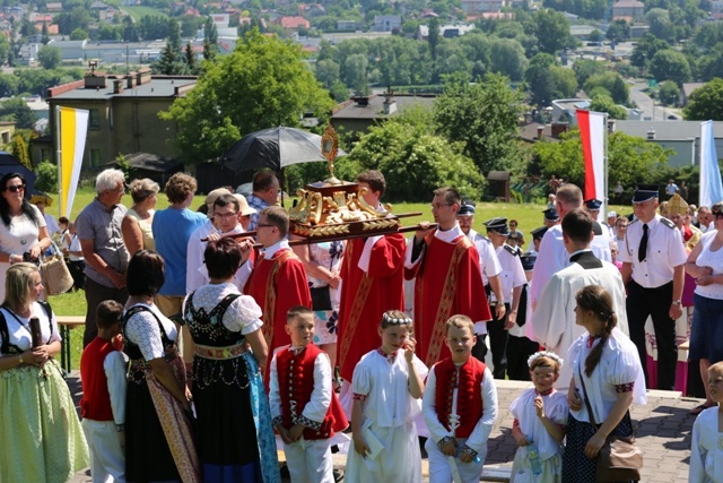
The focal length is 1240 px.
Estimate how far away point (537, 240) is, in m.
11.89
